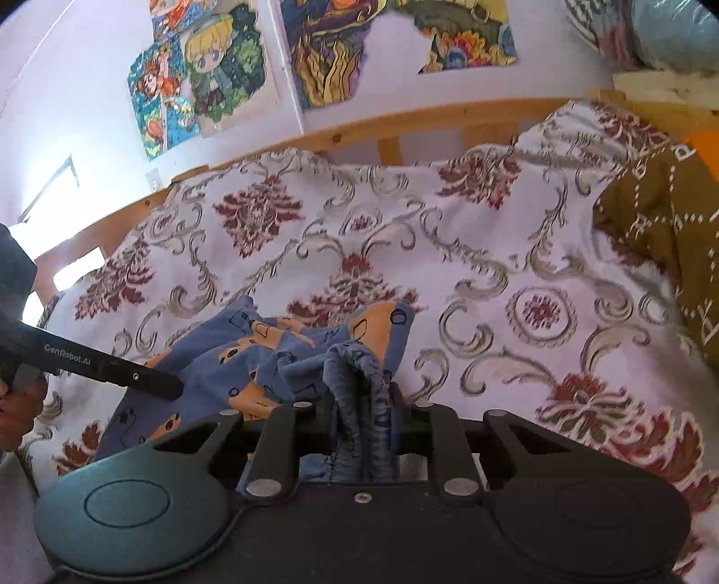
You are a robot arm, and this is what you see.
Q1. Determine the distance from the surface at (583,69) to the surface at (534,59). (Unit: metres) Leave out the unit.
A1. 0.127

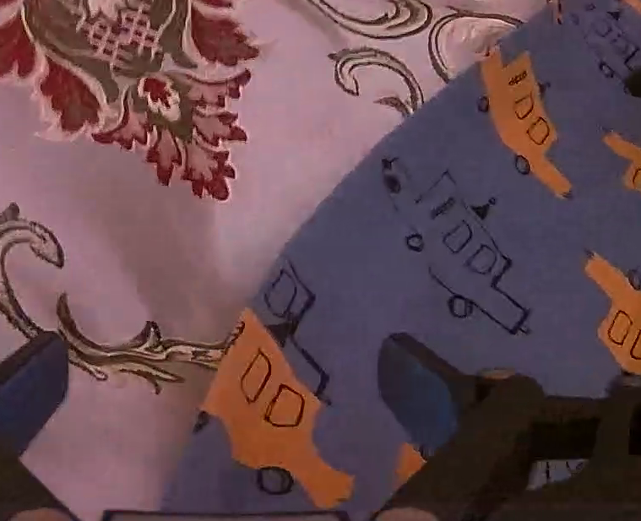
Q2. Determine the distance from the surface at (556,341) to the surface at (43,306). (Unit: metres) Leave out the unit.
A2. 0.206

